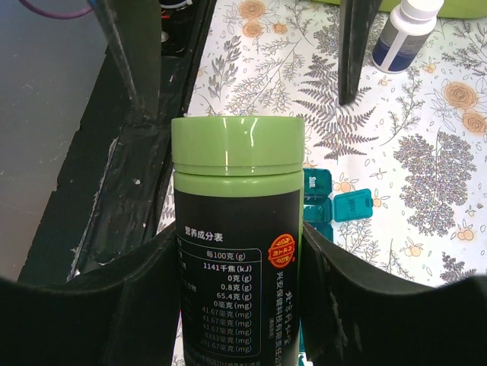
- Pick the nearer of the light green bottle cap at (x=242, y=146) and the white bottle at (x=412, y=22).
= light green bottle cap
- In the real world, how long is the light green bottle cap at (x=242, y=146) (centimetres)? Just the number.
= 4.5
- What's the grasp width for the light green bottle cap at (x=242, y=146) (centimetres)? Just the number.
= 1.7
